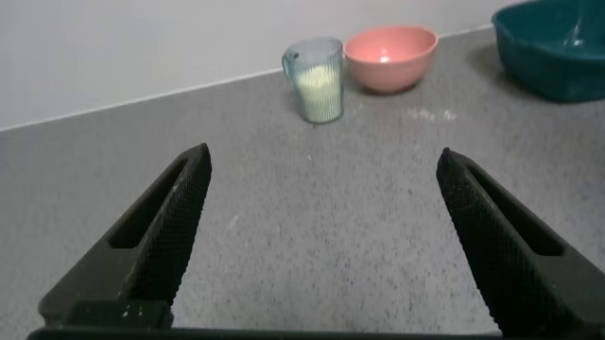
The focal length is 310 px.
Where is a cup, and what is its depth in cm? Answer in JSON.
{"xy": [317, 79], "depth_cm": 43.2}
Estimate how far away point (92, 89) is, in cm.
66.7
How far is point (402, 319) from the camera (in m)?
0.258
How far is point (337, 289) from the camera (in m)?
0.287
